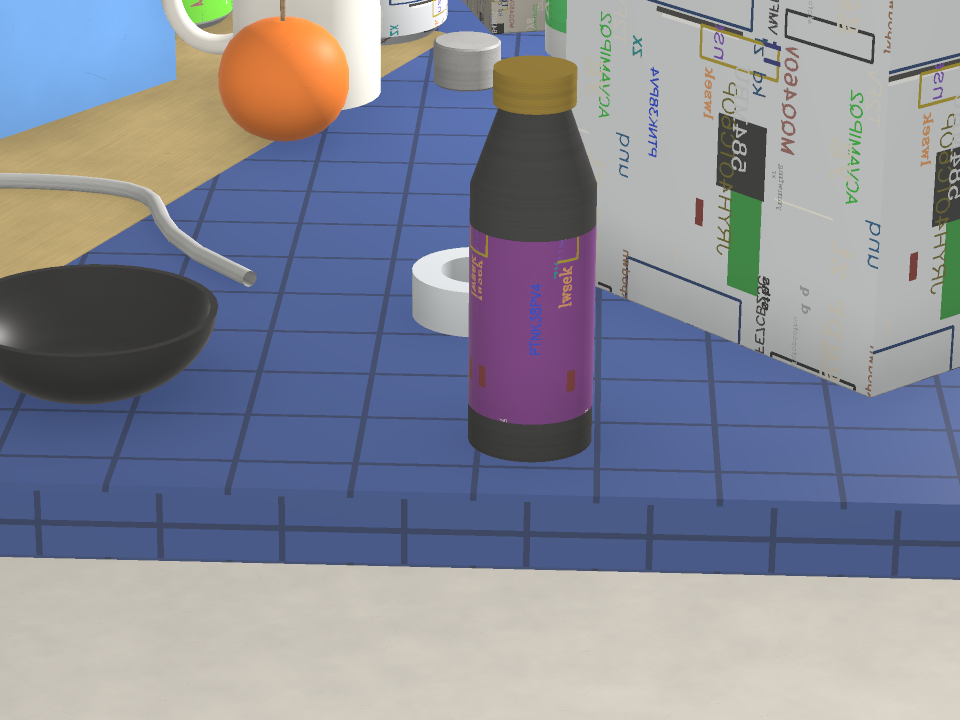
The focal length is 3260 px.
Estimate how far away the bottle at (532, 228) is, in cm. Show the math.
Real size ≈ 14.8 cm
Endpoints: (530, 461), (534, 55)
Size in the image = √((534 - 530)² + (461 - 55)²) = 406 px
Depth = focal length × real size / size in the image = 3260 × 14.8 / 406 = 118.8 cm
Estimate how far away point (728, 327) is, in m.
1.303
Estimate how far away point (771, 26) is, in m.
1.244
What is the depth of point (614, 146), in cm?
133.1
